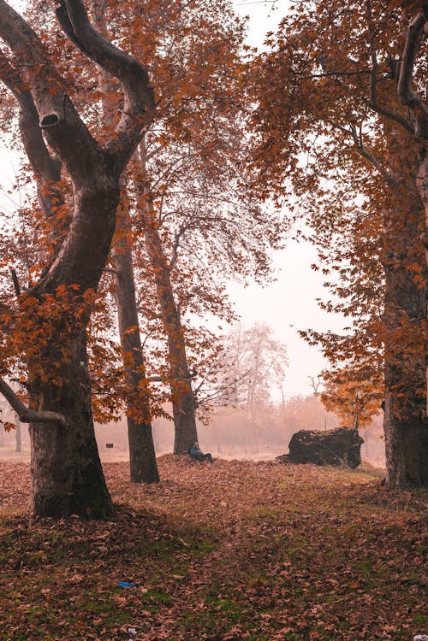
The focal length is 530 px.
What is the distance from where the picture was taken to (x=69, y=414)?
9.34 m

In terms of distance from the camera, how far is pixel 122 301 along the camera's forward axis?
16078 millimetres

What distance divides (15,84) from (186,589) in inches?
359

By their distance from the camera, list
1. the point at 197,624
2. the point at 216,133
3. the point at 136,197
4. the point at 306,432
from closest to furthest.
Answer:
the point at 197,624 → the point at 216,133 → the point at 136,197 → the point at 306,432

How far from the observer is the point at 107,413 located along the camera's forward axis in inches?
401

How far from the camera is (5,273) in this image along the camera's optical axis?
1603 cm

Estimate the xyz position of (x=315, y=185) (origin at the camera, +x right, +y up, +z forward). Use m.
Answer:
(2.54, 3.38, 13.29)

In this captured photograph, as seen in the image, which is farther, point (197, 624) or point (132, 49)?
point (132, 49)

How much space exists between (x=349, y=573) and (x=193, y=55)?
1116 cm

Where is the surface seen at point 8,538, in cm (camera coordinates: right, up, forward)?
(-310, -329, 802)

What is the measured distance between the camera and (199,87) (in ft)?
34.6

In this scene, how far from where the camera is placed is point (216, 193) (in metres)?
20.2

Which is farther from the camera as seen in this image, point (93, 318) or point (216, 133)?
point (216, 133)

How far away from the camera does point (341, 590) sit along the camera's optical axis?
6.88 meters

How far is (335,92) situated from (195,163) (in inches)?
401

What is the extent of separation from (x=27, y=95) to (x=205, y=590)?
1014cm

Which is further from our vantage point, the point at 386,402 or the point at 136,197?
the point at 136,197

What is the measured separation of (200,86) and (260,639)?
31.1 feet

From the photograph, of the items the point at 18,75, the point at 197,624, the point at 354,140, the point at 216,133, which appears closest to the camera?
the point at 197,624

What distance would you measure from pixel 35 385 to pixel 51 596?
4.00m

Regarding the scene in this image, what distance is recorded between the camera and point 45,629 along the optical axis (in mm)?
5375

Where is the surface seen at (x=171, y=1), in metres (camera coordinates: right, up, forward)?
(-1.11, 8.37, 13.90)

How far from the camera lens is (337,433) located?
23.3 meters
